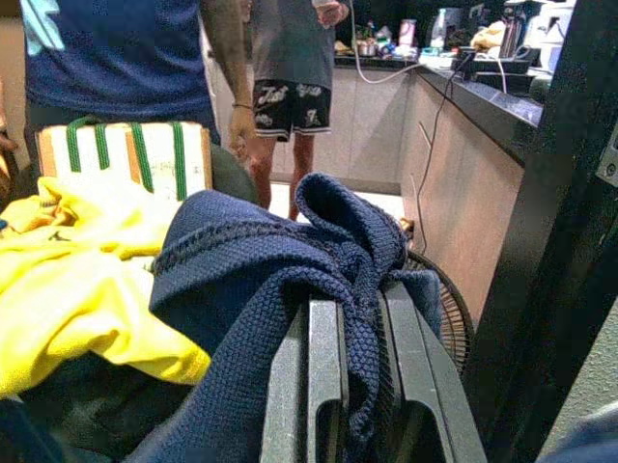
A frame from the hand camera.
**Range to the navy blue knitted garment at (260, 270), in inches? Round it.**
Roughly 4 in.

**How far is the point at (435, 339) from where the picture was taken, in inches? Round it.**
3 in, roughly.

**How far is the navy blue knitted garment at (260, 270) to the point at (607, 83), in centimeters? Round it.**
Best guess: 26 cm.

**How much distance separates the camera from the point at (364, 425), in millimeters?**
Depth: 76 mm.

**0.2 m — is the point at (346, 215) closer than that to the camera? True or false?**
true

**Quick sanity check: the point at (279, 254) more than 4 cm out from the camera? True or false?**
true

